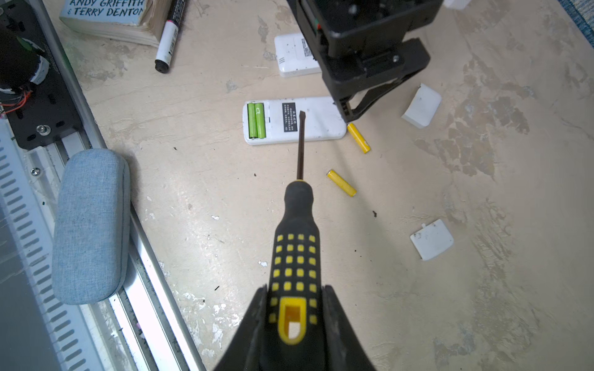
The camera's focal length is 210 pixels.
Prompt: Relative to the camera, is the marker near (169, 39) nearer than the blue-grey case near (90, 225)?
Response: No

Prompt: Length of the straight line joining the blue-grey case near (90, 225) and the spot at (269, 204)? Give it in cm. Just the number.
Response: 19.3

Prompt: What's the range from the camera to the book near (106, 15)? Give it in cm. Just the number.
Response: 26.5

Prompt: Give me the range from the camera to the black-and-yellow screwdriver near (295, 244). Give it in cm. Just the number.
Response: 8.5

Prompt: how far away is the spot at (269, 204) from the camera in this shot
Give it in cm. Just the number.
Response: 27.0

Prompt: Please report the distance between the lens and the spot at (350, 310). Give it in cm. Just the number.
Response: 25.7

